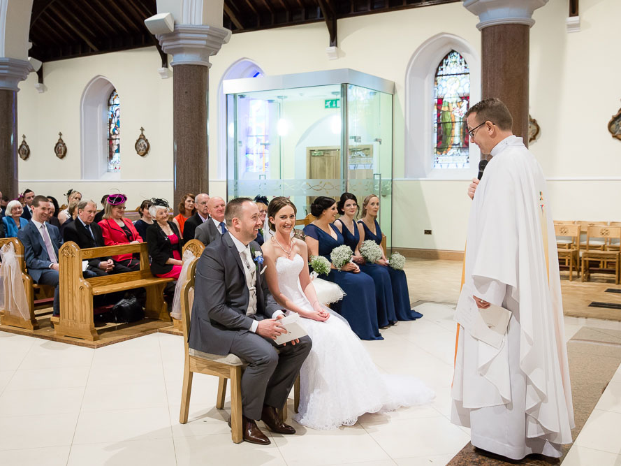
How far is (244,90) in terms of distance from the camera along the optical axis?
10735mm

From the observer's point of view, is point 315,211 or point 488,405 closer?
point 488,405

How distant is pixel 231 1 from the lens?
13.5 meters

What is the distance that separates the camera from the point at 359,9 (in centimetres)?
1266

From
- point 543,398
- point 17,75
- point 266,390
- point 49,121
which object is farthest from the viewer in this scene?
point 49,121

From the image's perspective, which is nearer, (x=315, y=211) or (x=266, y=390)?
(x=266, y=390)

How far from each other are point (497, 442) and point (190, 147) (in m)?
5.25

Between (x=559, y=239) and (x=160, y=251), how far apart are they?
24.1 feet

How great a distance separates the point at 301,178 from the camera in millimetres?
10711

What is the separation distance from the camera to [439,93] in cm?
1258

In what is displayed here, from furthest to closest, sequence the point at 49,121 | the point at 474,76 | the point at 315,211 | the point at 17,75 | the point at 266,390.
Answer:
the point at 49,121 → the point at 474,76 → the point at 17,75 → the point at 315,211 → the point at 266,390

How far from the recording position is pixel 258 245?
386cm

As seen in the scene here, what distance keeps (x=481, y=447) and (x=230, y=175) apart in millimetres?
8367

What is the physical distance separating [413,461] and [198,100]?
531 cm

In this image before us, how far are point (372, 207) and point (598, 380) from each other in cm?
311

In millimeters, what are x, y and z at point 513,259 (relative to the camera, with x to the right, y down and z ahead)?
(989, 129, 3040)

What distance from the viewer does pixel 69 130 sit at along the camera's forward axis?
1674cm

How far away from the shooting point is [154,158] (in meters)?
15.4

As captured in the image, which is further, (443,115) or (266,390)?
(443,115)

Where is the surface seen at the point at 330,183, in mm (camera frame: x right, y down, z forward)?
(328, -833, 10500)

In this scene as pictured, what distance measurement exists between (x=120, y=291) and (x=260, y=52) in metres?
8.42

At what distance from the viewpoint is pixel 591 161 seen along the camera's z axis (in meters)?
10.8

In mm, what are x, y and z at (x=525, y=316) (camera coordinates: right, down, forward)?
(1039, 405, 3017)
